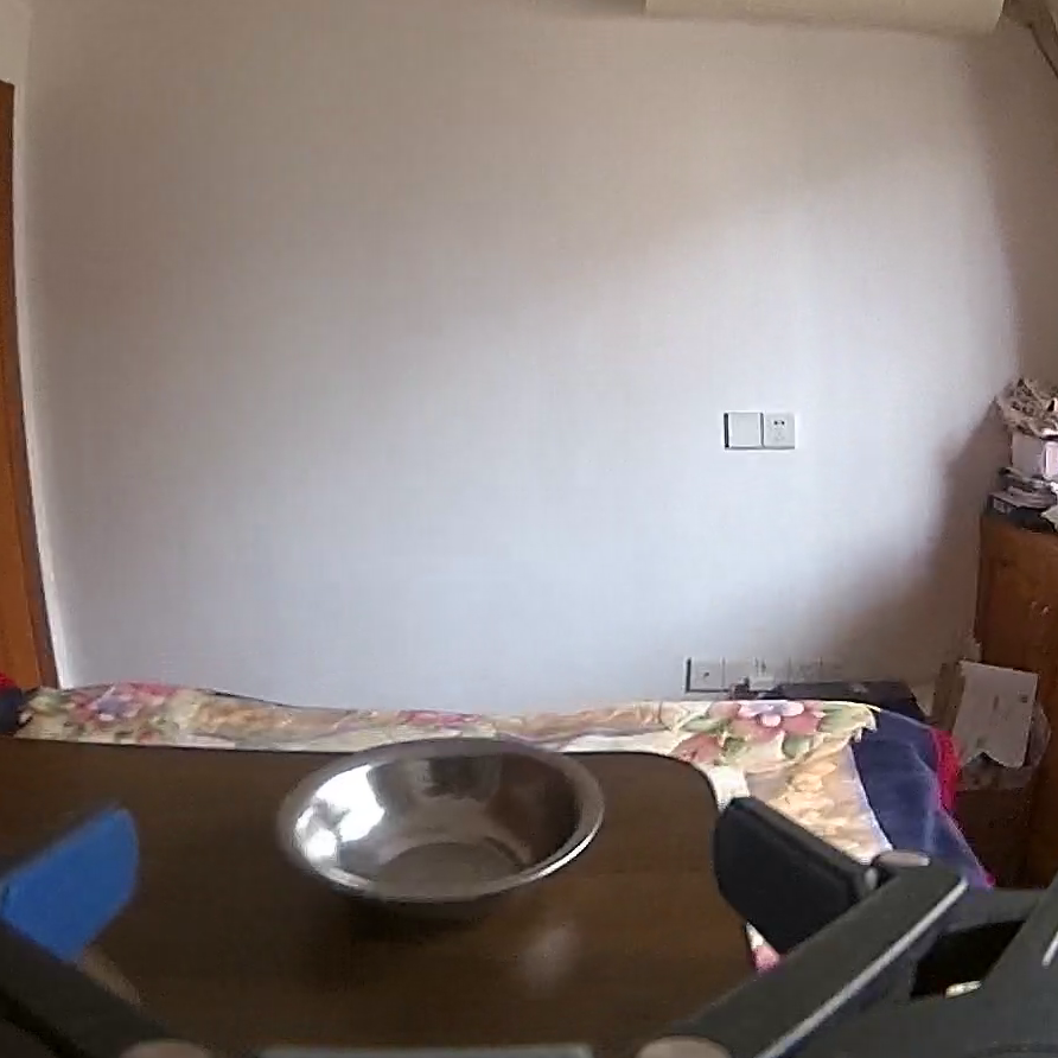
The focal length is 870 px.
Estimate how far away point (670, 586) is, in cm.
201.6
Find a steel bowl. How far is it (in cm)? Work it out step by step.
Location: (440, 826)
Endpoints: (278, 826), (599, 826)
Span in pixels = 599 - 278 = 321 px
True span ≈ 12.5 cm
Distance = focal length * true span / span in pixels = 870 * 12.5 / 321 = 33.9 cm
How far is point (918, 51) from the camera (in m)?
1.541
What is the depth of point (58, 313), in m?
2.184
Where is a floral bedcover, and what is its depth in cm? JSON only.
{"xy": [777, 751], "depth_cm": 115.8}
